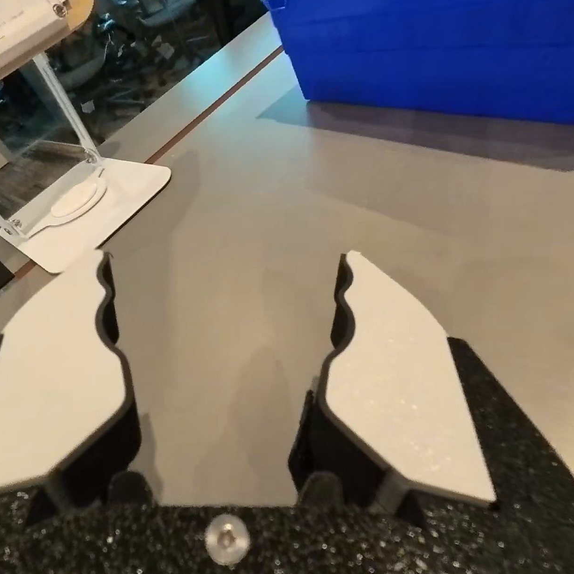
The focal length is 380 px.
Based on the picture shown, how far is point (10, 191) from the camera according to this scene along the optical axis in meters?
2.508

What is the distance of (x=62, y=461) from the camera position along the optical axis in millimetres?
57

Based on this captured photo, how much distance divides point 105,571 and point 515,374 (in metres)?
0.178

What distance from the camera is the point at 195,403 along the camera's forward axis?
0.206 m

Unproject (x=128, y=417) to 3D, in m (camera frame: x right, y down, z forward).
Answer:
(-0.031, 0.025, 0.068)

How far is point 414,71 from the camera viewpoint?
11.97 inches

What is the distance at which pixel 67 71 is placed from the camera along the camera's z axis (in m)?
2.523

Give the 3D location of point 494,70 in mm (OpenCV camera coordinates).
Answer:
(128, -141, 269)

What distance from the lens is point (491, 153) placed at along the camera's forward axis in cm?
27.5

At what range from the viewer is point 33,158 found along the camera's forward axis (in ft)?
9.270

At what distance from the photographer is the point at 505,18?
23.9 centimetres

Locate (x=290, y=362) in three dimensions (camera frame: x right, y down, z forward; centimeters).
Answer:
(-0.1, 4.0, 20.8)

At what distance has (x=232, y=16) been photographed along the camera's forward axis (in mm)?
1071
